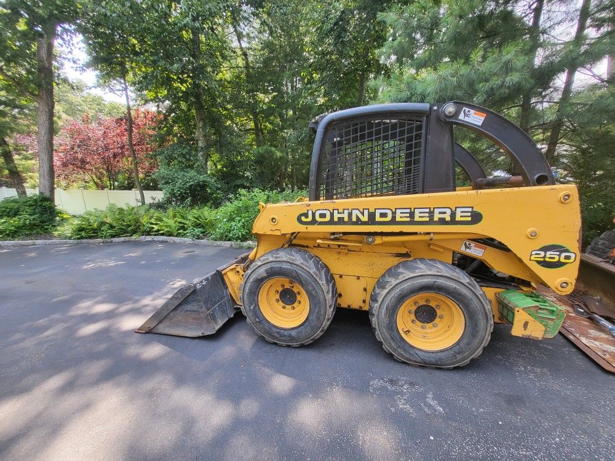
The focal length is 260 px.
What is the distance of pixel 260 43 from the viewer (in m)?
11.2

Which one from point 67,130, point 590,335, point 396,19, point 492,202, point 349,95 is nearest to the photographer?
point 492,202

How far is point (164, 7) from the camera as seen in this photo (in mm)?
7801

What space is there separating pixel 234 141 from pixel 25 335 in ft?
30.7

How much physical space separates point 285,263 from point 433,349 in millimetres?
1550

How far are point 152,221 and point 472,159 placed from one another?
8.62 meters

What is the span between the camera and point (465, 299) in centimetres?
220

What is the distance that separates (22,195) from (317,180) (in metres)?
17.3

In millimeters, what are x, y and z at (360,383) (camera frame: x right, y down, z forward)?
(446, 1280, 2215)

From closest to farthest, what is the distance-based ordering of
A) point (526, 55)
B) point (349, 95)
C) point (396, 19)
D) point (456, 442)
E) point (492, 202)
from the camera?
point (456, 442)
point (492, 202)
point (526, 55)
point (396, 19)
point (349, 95)

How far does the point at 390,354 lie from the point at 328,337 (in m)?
0.66

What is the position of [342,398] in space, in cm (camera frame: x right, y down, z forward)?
(28, 131, 206)

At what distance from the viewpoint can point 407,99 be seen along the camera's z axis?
167 inches

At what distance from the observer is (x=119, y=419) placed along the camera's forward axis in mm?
1907

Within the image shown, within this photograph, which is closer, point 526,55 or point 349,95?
point 526,55

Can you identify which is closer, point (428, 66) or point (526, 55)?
point (526, 55)

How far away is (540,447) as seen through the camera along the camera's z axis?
5.41 feet

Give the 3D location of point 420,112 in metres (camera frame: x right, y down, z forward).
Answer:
(0.98, -1.02, 2.28)

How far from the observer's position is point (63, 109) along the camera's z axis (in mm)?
25109

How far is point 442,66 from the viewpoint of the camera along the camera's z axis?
12.6ft

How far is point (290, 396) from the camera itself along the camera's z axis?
6.86ft

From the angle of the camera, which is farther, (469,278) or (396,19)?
(396,19)

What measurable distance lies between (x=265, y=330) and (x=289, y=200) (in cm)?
589
